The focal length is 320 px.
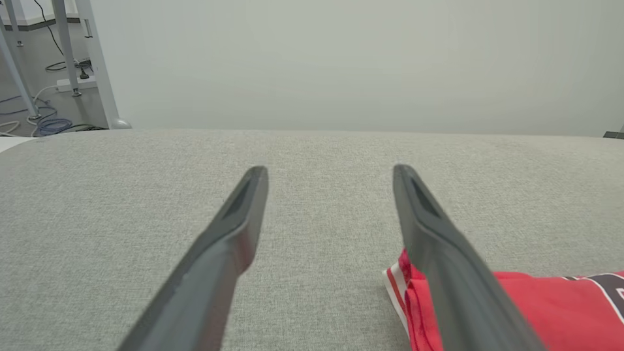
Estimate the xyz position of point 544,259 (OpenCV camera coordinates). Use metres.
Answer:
(0.203, 0.074, 0.274)

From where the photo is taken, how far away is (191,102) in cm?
69.5

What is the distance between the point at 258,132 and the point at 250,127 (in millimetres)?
280

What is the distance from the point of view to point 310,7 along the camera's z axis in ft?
1.91

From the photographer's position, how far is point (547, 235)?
298 mm

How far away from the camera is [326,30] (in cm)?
60.6

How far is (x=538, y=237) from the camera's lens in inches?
11.64

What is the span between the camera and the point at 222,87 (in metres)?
0.68

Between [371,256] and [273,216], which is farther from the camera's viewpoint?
[273,216]

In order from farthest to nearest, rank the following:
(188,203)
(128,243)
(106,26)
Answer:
(106,26) > (188,203) > (128,243)

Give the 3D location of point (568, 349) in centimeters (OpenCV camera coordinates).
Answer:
(15.3, 10.4, 18.7)

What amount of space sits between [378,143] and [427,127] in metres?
0.34

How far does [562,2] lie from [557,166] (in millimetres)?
387

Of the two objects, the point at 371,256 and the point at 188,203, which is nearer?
the point at 371,256

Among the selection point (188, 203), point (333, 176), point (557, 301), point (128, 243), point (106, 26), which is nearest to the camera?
point (557, 301)

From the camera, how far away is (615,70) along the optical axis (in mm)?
648

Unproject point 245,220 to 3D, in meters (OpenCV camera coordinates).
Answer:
(-0.017, 0.012, 0.083)

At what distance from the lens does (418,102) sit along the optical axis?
0.69 m

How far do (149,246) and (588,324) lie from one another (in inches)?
12.59

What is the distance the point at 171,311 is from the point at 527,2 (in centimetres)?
76.3

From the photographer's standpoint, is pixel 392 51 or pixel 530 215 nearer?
pixel 530 215

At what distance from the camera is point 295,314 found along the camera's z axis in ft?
0.74

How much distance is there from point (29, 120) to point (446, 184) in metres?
1.56
